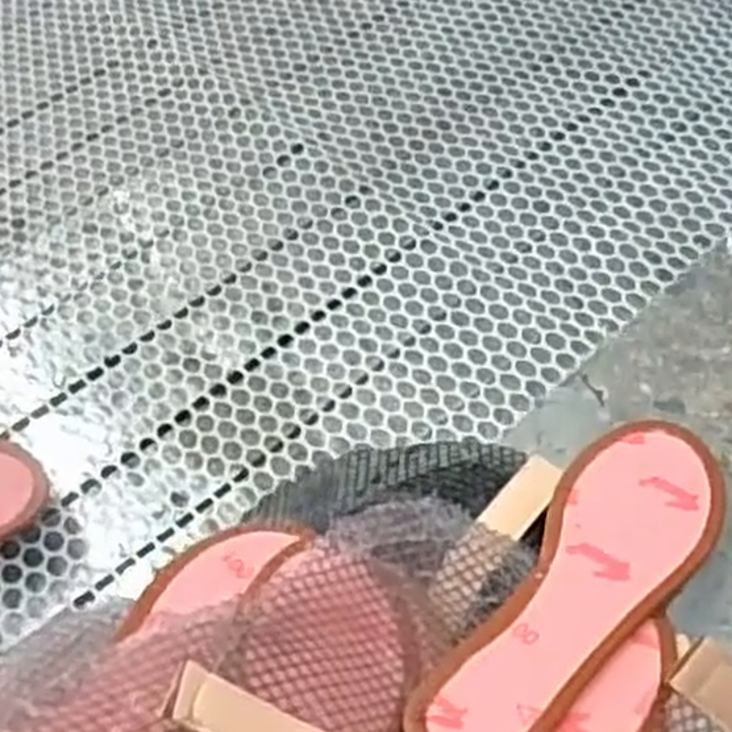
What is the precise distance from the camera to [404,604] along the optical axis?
48.0 centimetres

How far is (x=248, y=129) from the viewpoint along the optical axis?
0.801m

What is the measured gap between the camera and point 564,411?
578 mm

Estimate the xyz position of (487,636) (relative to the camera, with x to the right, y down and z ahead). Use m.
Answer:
(0.055, 0.121, 0.458)

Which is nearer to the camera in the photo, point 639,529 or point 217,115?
point 639,529

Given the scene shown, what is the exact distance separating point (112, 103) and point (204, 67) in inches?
3.21

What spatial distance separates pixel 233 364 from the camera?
2.215 ft

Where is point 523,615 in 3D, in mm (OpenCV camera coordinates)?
(72, 114, 465)

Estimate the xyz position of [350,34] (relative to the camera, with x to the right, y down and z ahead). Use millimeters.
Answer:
(-13, -283, 867)

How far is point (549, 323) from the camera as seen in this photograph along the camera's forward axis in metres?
0.657

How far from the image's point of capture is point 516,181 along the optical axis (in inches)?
28.97

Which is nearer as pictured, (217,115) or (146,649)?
(146,649)

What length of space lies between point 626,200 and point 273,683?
17.56 inches

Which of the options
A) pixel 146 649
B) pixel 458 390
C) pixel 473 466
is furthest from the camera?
pixel 458 390

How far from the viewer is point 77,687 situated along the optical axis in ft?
1.369

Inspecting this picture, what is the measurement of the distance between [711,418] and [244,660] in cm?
29.3

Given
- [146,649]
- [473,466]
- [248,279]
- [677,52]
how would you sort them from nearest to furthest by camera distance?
[146,649]
[473,466]
[248,279]
[677,52]

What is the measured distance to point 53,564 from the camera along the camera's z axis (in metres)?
0.606

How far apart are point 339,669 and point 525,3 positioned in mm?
639

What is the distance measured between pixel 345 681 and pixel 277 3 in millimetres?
660

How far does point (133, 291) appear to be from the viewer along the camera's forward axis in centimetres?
72.4

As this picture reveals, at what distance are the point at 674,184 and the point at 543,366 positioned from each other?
0.188 meters

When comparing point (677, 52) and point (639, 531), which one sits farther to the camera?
point (677, 52)
